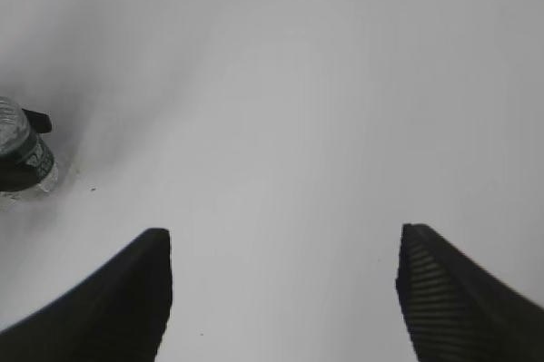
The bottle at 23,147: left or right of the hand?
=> left
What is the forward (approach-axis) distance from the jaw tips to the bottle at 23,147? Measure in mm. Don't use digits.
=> two hundred forty-eight millimetres
